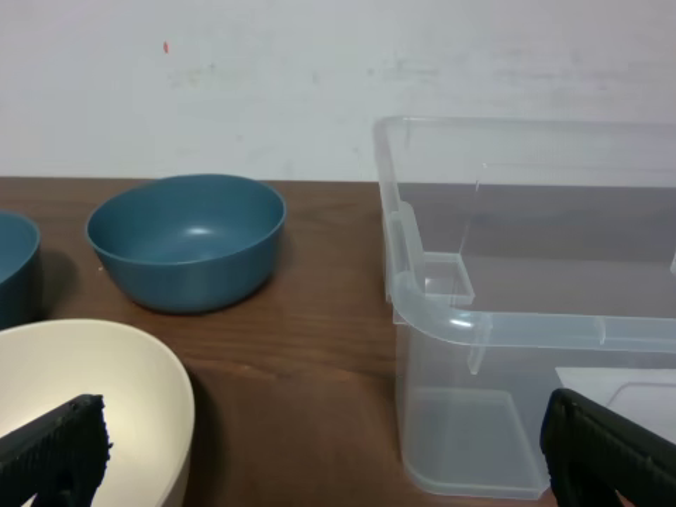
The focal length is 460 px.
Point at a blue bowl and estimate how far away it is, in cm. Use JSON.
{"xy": [182, 234], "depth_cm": 46.7}
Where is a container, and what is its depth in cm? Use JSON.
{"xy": [573, 238], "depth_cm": 42.5}
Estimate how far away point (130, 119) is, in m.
0.580
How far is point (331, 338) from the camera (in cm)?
35.2
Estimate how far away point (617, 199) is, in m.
0.403
